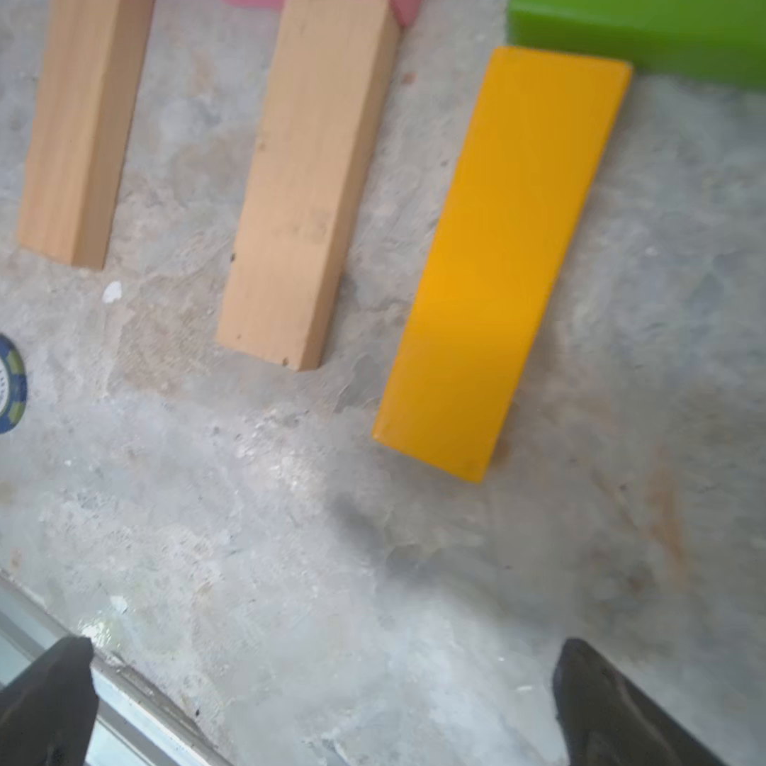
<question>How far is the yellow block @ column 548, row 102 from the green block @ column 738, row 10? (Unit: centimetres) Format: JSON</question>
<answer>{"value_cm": 3.4}</answer>
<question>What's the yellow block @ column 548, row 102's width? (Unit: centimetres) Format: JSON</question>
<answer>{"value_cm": 2.9}</answer>
